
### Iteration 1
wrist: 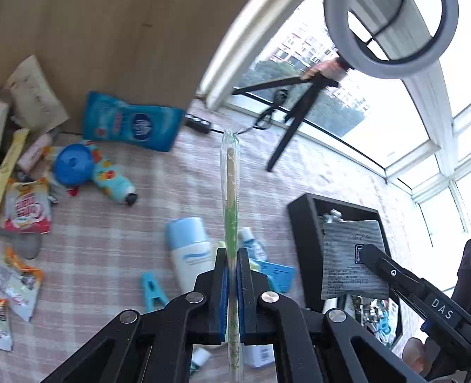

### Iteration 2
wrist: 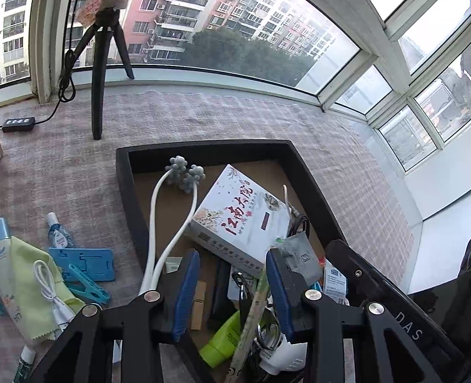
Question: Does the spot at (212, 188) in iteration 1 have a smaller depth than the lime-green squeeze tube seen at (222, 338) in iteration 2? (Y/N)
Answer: N

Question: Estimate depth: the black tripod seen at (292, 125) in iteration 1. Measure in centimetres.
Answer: 32.9

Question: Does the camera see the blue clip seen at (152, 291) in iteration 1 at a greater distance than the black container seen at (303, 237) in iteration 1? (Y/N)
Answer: N

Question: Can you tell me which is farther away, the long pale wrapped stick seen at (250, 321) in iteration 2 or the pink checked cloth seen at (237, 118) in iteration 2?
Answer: pink checked cloth

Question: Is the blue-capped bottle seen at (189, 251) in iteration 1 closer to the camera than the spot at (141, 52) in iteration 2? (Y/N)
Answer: Y

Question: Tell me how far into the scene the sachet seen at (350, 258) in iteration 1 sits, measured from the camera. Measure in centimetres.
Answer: 16.9

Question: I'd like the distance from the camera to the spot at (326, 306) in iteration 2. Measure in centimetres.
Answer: 6.7

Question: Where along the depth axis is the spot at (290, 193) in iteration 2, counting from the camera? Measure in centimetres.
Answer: 40.5

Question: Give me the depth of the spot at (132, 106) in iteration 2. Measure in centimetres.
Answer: 33.2

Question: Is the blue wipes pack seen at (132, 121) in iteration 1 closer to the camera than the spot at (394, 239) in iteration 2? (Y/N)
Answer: Y

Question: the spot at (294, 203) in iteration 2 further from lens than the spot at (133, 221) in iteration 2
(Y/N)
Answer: Y

